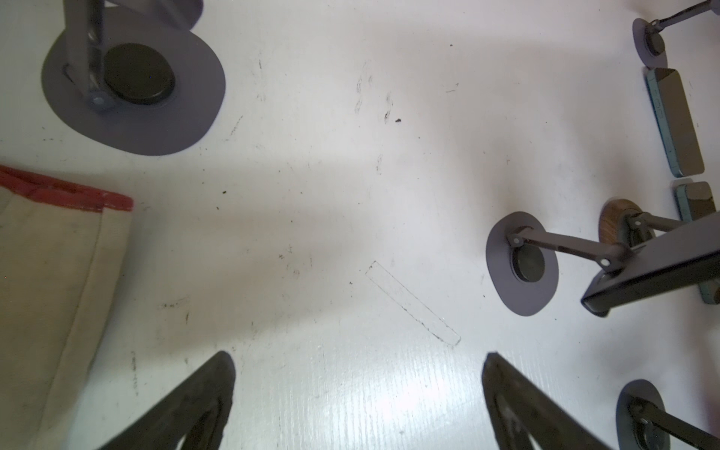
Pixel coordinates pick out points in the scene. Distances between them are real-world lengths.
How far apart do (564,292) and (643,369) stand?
0.434ft

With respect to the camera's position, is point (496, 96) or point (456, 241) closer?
point (456, 241)

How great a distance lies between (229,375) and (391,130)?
0.18 m

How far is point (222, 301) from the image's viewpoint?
0.15 meters

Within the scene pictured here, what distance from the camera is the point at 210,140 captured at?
0.517ft

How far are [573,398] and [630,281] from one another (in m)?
0.14

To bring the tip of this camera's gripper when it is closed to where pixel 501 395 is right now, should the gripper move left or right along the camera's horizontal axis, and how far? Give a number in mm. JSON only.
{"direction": "right", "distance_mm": 47}

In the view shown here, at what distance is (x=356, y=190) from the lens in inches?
7.28

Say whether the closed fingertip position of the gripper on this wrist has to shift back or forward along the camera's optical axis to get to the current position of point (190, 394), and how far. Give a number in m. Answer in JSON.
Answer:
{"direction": "back", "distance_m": 0.022}

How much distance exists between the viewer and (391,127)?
0.20m

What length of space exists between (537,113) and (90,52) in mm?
354

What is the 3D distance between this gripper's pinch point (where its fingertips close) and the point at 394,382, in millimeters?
97

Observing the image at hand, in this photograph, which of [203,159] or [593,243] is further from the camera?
[593,243]

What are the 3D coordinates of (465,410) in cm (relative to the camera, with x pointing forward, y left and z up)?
(18.7, -8.0, -13.0)

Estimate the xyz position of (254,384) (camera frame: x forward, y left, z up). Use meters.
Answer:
(0.145, 0.060, -0.087)

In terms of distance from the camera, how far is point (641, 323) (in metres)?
0.27

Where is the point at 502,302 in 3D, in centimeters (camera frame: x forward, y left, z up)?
(21.4, -12.3, -6.2)

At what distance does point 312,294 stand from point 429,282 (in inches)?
3.55

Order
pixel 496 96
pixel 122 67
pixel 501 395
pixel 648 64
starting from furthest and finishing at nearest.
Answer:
pixel 648 64 > pixel 496 96 > pixel 122 67 > pixel 501 395

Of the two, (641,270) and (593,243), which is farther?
(593,243)

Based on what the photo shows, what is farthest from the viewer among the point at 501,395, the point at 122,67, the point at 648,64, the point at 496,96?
the point at 648,64

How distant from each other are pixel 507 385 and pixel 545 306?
0.20 m

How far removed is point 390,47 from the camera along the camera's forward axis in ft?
0.71

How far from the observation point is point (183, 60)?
159 mm

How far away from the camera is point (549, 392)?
0.22 meters

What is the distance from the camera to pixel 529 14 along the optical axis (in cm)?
29.3

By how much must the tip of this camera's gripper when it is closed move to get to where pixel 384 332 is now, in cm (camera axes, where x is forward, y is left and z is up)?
(8.2, -2.0, -2.0)
